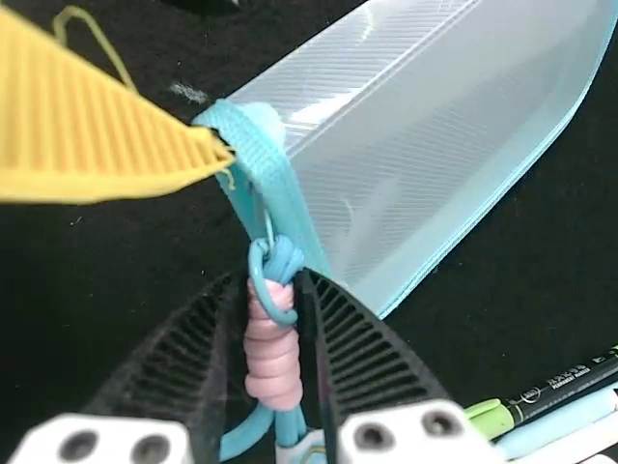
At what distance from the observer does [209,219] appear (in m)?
0.20

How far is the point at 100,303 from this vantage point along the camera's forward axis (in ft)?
0.60

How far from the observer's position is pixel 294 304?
0.13 meters

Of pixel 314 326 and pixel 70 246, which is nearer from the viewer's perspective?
pixel 314 326

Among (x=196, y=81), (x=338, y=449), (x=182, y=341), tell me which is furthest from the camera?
(x=196, y=81)

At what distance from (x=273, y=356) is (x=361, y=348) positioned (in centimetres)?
3.6

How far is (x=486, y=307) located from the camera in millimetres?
215

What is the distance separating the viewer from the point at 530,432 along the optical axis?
20.2 cm

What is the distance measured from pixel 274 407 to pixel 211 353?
0.128ft

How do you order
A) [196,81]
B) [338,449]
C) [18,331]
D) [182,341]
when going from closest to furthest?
[338,449]
[182,341]
[18,331]
[196,81]

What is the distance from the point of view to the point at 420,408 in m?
0.08

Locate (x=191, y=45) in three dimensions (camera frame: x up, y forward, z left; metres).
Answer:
(0.088, 0.215, 0.054)

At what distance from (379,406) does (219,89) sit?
0.17m

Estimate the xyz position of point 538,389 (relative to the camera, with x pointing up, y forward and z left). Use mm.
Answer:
(-78, 210, -112)

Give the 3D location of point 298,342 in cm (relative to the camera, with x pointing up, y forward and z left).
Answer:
(-3.6, 13.3, 0.1)

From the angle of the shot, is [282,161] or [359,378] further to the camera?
[282,161]

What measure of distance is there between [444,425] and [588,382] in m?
0.18

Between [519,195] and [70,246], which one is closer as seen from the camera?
[70,246]

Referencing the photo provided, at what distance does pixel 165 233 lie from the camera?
19.4cm

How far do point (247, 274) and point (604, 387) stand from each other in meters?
0.20

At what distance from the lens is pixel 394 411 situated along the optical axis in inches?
3.14

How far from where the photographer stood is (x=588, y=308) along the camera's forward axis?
226 millimetres
